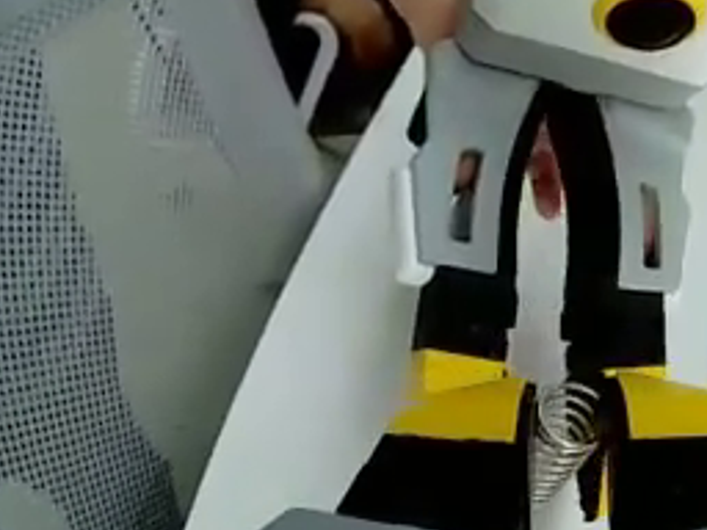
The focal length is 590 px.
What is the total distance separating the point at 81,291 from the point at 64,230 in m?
0.024

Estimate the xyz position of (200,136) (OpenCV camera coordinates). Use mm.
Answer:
(-73, -55, 263)

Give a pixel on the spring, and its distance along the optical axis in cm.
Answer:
(570, 426), 12.1 cm

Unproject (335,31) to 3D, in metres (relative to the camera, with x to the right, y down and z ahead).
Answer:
(-0.035, -0.313, 0.761)

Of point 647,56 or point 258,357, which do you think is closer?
point 647,56

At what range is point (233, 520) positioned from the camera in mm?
221

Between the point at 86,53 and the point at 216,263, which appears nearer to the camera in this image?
the point at 86,53

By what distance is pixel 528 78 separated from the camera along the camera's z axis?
6.17 inches

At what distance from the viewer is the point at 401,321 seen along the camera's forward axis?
0.918 feet

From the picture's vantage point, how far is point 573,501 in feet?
0.715

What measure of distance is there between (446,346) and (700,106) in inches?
14.70

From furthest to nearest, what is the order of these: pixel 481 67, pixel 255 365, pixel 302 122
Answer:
1. pixel 302 122
2. pixel 255 365
3. pixel 481 67

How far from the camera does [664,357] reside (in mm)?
151

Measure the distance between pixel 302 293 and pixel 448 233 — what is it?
151 mm

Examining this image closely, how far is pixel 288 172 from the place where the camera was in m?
0.313

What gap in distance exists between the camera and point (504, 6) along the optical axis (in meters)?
0.132

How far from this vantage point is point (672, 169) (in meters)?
0.158

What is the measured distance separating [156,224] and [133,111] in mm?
48
